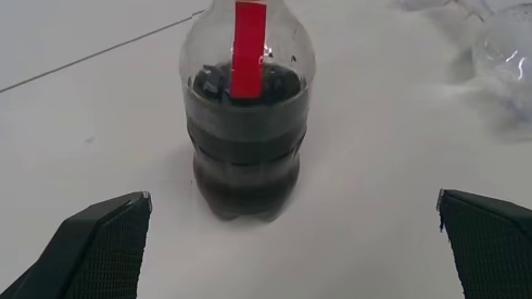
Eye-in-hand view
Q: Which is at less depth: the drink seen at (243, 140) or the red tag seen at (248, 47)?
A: red tag
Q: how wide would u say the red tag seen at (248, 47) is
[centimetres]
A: 1.2
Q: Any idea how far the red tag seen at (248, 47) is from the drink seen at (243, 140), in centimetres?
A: 4.6
